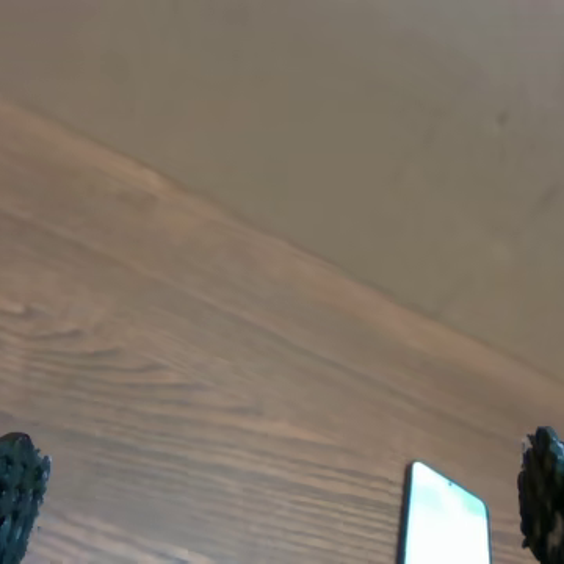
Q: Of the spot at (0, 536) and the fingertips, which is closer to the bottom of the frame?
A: The spot at (0, 536)
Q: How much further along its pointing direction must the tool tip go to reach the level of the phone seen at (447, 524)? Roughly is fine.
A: 201 mm
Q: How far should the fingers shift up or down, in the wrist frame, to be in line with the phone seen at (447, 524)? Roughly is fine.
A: Down by 269 mm
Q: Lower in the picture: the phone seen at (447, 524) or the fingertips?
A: The phone seen at (447, 524)
